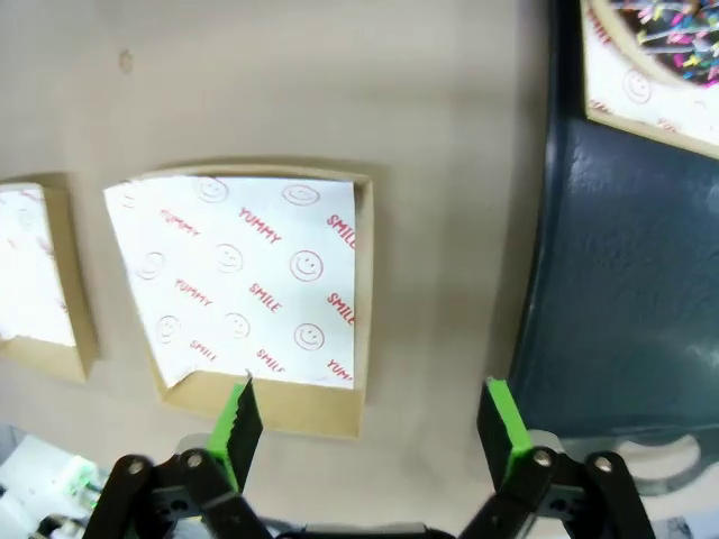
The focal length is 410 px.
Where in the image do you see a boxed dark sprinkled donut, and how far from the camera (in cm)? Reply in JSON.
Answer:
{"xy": [674, 29], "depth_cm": 10.8}

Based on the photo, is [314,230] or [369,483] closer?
[314,230]

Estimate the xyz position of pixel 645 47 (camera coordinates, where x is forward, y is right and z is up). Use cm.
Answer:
(12.1, 11.7, 9.6)

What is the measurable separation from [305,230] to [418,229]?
0.057m

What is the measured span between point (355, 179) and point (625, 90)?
5.18 inches

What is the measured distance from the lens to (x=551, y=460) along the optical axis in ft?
0.299

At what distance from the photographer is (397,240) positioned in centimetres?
20.2

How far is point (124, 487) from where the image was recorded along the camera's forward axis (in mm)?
79

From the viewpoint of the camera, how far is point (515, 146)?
17.6 centimetres

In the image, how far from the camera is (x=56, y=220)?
0.207m

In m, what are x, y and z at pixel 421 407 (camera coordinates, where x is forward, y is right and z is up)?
(0.236, 0.034, -0.077)

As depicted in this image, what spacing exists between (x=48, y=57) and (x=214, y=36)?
0.444 ft

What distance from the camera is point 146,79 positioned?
18.5cm

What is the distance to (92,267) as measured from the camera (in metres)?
0.233

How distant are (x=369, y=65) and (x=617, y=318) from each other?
0.614 ft

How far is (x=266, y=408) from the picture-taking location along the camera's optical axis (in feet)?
0.766

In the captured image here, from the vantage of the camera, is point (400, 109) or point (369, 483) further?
point (369, 483)

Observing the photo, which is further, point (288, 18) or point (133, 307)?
point (133, 307)
